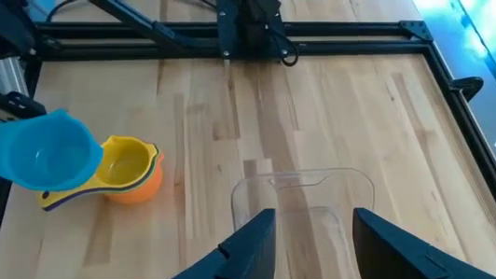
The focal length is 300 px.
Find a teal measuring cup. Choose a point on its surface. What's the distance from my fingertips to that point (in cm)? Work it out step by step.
Where the fingertips would meet: at (318, 220), depth: about 10.9 cm
Teal measuring cup: at (44, 153), depth: about 26.2 cm
Forward = object depth - fingertip depth = 26.2 - 10.9 = 15.3 cm
Right of the fingertips: about -22.5 cm
Down from the fingertips: about -3.2 cm
Total distance = sqrt(forward^2 + right^2 + down^2) = sqrt(15.3^2 + (-22.5)^2 + (-3.2)^2) = 27.4 cm
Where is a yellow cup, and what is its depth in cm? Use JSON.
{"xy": [127, 178], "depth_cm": 39.6}
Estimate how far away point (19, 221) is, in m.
0.388
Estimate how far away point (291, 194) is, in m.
0.460
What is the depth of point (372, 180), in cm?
49.1
